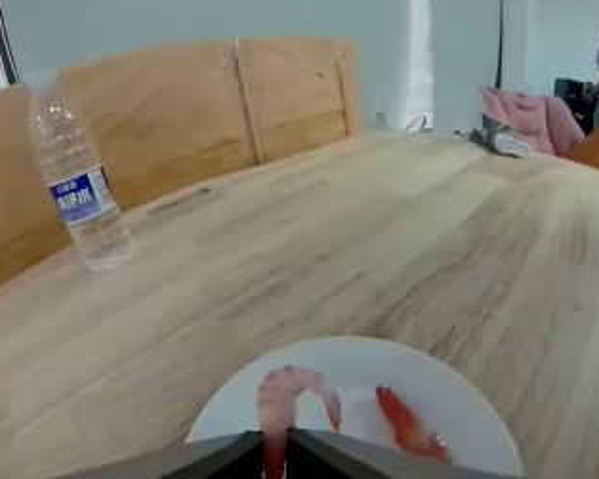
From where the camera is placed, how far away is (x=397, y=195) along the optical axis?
390 mm

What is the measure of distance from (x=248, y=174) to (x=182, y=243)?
27.9cm

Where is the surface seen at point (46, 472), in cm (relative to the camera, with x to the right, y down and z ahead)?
(-15.0, 13.0, 9.8)

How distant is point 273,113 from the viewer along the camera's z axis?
675 millimetres

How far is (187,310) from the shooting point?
0.728 feet

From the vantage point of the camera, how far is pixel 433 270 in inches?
9.23

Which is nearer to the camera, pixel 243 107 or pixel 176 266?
pixel 176 266

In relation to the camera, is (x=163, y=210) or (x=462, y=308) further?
(x=163, y=210)

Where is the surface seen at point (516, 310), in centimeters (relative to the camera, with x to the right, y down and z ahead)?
(16.0, 4.6, 18.1)

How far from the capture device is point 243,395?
0.140m

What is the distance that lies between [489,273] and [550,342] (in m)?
0.081

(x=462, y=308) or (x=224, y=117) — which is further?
(x=224, y=117)

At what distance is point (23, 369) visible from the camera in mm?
170

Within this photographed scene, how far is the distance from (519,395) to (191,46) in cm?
68.1

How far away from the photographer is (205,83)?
54.3cm

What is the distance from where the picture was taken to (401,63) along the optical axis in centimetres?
142.6

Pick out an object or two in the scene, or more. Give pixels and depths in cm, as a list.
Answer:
- plate (485, 420): 10.6 cm
- red shrimp (409, 420): 11.7 cm

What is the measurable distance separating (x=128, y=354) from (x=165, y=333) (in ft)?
0.105
